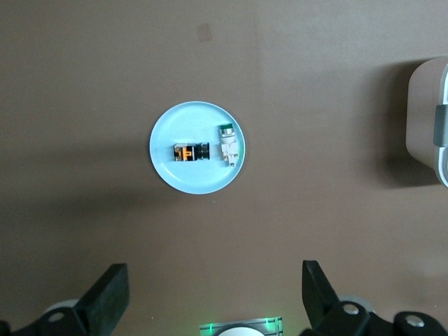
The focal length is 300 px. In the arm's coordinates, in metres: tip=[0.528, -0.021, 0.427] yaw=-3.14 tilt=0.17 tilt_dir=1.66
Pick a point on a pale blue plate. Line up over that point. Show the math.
Pale blue plate: at (192, 122)
Where the gripper would land: (227, 135)
Offset right in the picture ~ -0.068 m
Offset up in the picture ~ 0.022 m
Picture right, in the arm's axes = (cos(yaw), sin(yaw)) = (cos(-3.14), sin(-3.14)) = (-1.000, -0.002)
Picture up, in the arm's axes = (-sin(yaw), cos(yaw)) = (0.002, -1.000)
Move = offset right * picture right + offset up * picture up = -0.068 * (-1.000, -0.002) + 0.022 * (0.002, -1.000) = (0.068, -0.022) m
New position = tip + move = (0.528, -0.021) + (0.068, -0.022) = (0.596, -0.043) m
Length of the move = sqrt(0.068**2 + (-0.022)**2) = 0.071 m
Already lined up (within 0.02 m)? 0.071 >= 0.02, so no
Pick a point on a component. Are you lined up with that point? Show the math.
Component: at (227, 134)
Where the gripper would land: (227, 135)
Offset right in the picture ~ 0.001 m
Offset up in the picture ~ 0.003 m
Picture right, in the arm's axes = (cos(yaw), sin(yaw)) = (cos(-3.14), sin(-3.14)) = (-1.000, -0.002)
Picture up, in the arm's axes = (-sin(yaw), cos(yaw)) = (0.002, -1.000)
Move = offset right * picture right + offset up * picture up = 0.001 * (-1.000, -0.002) + 0.003 * (0.002, -1.000) = (-0.001, -0.003) m
New position = tip + move = (0.528, -0.021) + (-0.001, -0.003) = (0.527, -0.024) m
Length of the move = sqrt((-0.001)**2 + (-0.003)**2) = 0.003 m
Lined up (within 0.02 m)? 0.003 < 0.02, so yes
